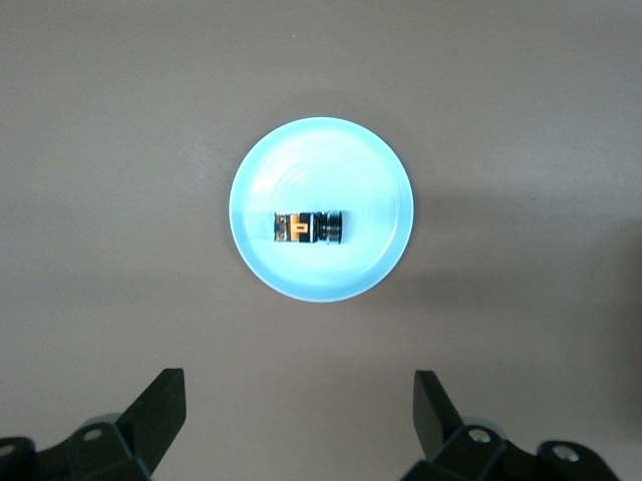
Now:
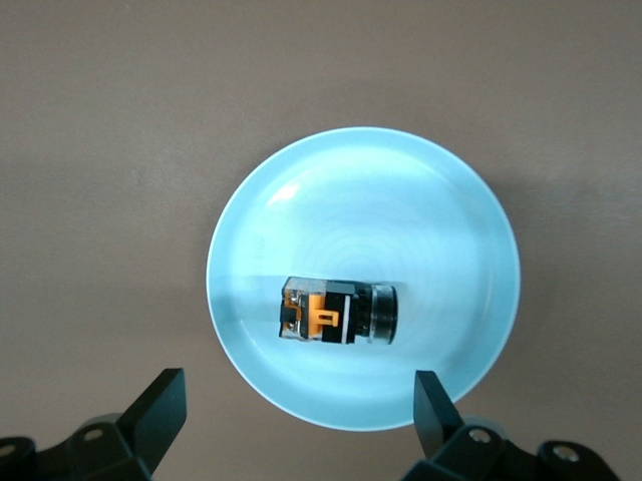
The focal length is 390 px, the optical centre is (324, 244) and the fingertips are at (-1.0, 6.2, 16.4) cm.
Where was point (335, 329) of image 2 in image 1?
[305, 234]
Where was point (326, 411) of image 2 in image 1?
[305, 289]
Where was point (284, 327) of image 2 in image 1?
[277, 235]
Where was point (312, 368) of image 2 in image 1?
[294, 260]
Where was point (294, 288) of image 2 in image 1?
[281, 213]
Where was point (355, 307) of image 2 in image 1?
[316, 220]
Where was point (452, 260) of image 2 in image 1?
[376, 196]
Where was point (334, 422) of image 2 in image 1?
[310, 294]
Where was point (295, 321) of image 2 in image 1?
[283, 231]
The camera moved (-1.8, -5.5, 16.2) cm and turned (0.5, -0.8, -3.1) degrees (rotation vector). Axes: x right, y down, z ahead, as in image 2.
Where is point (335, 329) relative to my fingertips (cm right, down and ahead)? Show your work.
Match in image 1: (305, 234)
Lens distortion: small
Corrected for the turn = (305, 234) rotated by (-0.5, 0.8, 3.1) degrees = (311, 237)
Parallax in y = 237 − 329 = -92 px
Pixels from centre = 237 − 244 = -7 px
Depth = (focal length × move down − pixels from centre × move ahead) / parallax = (390 × (-5.5) − (-7) × 16.2) / (-92) = (-2145 − (-113.4)) / (-92) = -2031.6 / (-92) = 22.1 cm
Right of the camera = (x − centre x) × depth / focal length = (335 − 324) × 22.1 / 390 = 0.6 cm
Down from the camera = (y − centre y) × depth / focal length = (329 − 244) × 22.1 / 390 = 4.8 cm
From the fingertips = (right, down, depth) − fingertips = (0.6, 4.8, 22.1) − (-1.0, 6.2, 16.4) = (1.6, -1.4, 5.7) cm
Between the fingers? no
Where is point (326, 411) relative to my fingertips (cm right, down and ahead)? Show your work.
Match in image 1: (305, 289)
Lens distortion: small
Corrected for the turn = (305, 289) rotated by (-0.5, 0.8, 3.1) degrees = (308, 291)
Parallax in y = 291 − 411 = -120 px
Pixels from centre = 291 − 244 = 47 px
Depth = (focal length × move down − pixels from centre × move ahead) / parallax = (390 × (-5.5) − 47 × 16.2) / (-120) = (-2145 − 761.4) / (-120) = -2906.4 / (-120) = 24.2 cm
Right of the camera = (x − centre x) × depth / focal length = (326 − 324) × 24.2 / 390 = 0.1 cm
Down from the camera = (y − centre y) × depth / focal length = (411 − 244) × 24.2 / 390 = 10.4 cm
From the fingertips = (right, down, depth) − fingertips = (0.1, 10.4, 24.2) − (-1.0, 6.2, 16.4) = (1.1, 4.2, 7.8) cm
Between the fingers? no
